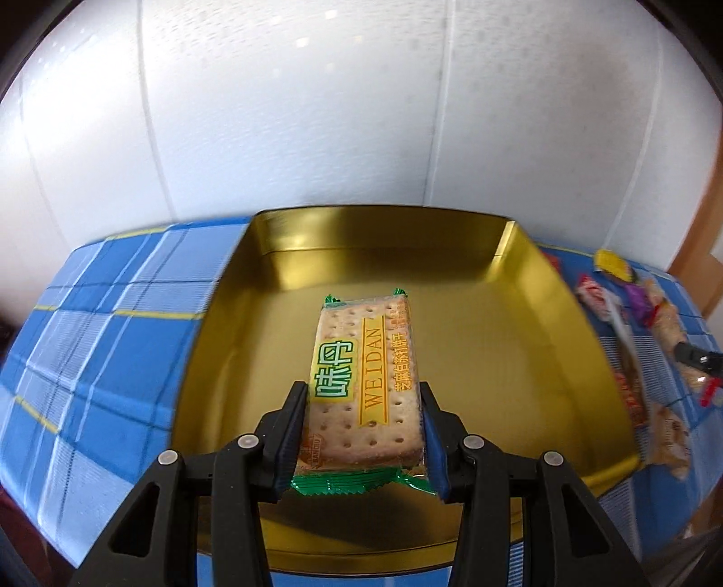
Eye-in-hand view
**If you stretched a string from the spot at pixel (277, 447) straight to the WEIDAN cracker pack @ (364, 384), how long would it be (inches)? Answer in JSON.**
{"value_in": 1.8}

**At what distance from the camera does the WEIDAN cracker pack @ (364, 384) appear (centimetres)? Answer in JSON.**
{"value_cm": 10.9}

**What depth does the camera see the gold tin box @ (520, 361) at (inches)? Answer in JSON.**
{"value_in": 7.8}

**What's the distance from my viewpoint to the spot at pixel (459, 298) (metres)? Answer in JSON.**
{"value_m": 0.245}

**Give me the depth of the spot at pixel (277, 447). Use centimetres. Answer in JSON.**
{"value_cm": 7.3}

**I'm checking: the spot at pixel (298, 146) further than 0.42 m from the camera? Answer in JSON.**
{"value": false}

